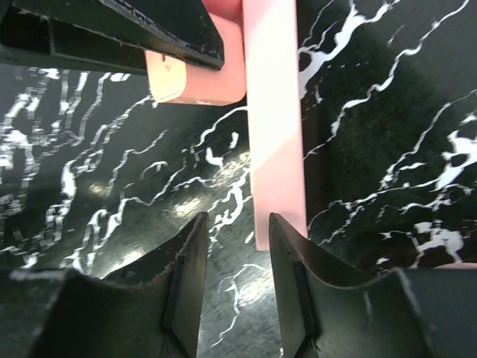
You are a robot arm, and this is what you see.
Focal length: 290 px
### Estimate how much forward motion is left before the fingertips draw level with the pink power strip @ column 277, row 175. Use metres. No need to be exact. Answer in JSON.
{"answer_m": 0.02}

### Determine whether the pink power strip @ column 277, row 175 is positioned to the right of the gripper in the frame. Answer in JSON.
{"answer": true}

